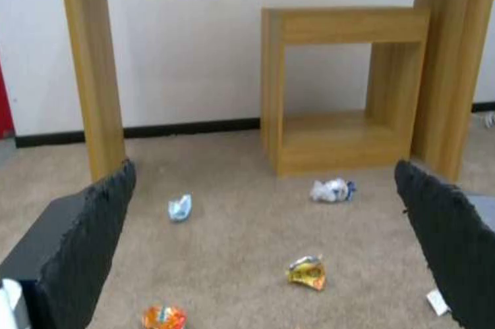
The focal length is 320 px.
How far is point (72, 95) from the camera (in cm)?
154.8
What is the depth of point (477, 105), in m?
1.859
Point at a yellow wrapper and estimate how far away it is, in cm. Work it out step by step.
Location: (305, 271)
Endpoints: (290, 265), (325, 276)
Span in pixels = √((325 − 290)² + (276 − 265)²) = 37 px
Real span ≈ 9.0 cm
Distance = focal length × real span ÷ span in pixels = 320 × 9.0 ÷ 37 = 77.8 cm
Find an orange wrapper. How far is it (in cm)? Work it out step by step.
Location: (165, 322)
Endpoints: (142, 322), (183, 328)
Span in pixels = √((183 − 142)² + (328 − 322)²) = 41 px
Real span ≈ 8.6 cm
Distance = focal length × real span ÷ span in pixels = 320 × 8.6 ÷ 41 = 67.1 cm
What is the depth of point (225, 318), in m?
0.726
